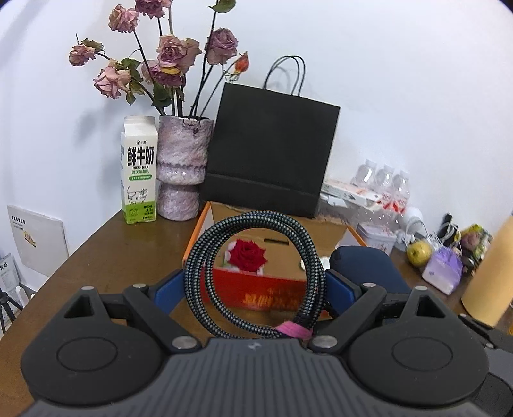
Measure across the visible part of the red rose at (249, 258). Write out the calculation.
Actual size ≈ 4.9 cm
Endpoints: (233, 247), (261, 266)
Size in the image = sqrt((261 - 233)^2 + (266 - 247)^2) = 34 px
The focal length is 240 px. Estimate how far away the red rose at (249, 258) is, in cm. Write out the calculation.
Depth = focal length * actual size / size in the image = 240 * 4.9 / 34 = 34.6 cm
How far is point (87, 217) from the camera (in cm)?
65.9
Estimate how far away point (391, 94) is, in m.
0.520
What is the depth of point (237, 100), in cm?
45.0
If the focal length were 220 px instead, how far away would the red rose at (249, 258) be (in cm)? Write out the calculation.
Depth = focal length * actual size / size in the image = 220 * 4.9 / 34 = 31.7 cm
